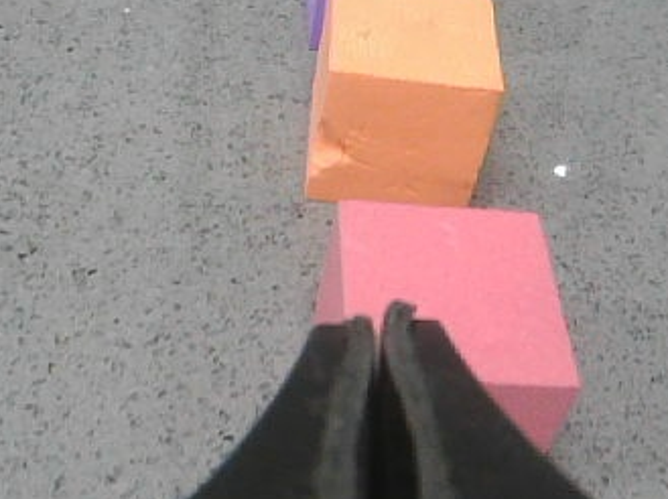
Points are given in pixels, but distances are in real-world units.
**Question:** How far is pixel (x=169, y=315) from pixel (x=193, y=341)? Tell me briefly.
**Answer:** distance from pixel (x=169, y=315) to pixel (x=193, y=341) is roughly 1.3 centimeters

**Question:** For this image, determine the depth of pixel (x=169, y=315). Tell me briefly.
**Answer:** Pixel (x=169, y=315) lies at roughly 32.0 centimeters from the camera.

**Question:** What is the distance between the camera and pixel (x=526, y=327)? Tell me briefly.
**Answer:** Pixel (x=526, y=327) appears at a camera distance of 25.8 centimeters.

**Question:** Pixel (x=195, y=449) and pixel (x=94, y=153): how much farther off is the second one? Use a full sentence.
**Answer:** Pixel (x=94, y=153) sits deeper in the scene than pixel (x=195, y=449), by 7.3 centimeters.

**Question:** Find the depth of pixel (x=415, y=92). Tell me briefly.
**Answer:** The range from the camera to pixel (x=415, y=92) is 32.0 centimeters.

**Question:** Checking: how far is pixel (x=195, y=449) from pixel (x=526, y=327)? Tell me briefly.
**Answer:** The Euclidean distance from pixel (x=195, y=449) to pixel (x=526, y=327) measures 10.1 centimeters.

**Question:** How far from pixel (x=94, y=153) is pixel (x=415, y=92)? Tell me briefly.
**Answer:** The straight-line distance between pixel (x=415, y=92) and pixel (x=94, y=153) is 12.2 centimeters.

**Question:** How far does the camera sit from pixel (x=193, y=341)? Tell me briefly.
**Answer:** The distance from the camera to pixel (x=193, y=341) is 31.4 centimeters.

